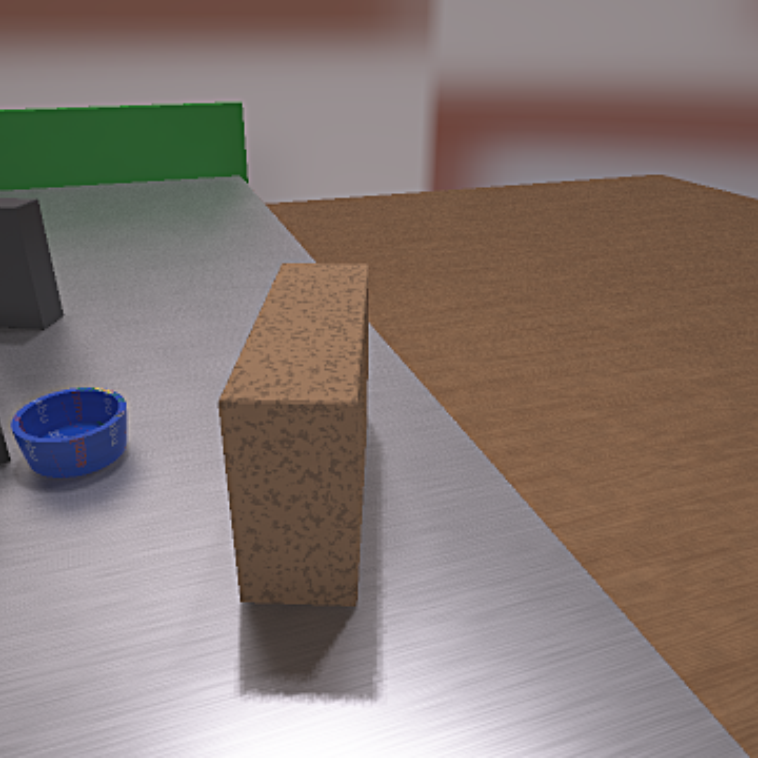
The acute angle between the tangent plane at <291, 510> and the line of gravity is 0°.
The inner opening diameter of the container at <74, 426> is 4.7 centimeters.
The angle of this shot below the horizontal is 28°.
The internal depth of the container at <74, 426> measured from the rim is 1.8 centimeters.
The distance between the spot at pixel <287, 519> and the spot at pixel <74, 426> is 17.8 centimeters.
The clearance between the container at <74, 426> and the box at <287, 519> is 7.7 centimeters.
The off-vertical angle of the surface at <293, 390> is 89°.
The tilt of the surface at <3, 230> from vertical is 0°.
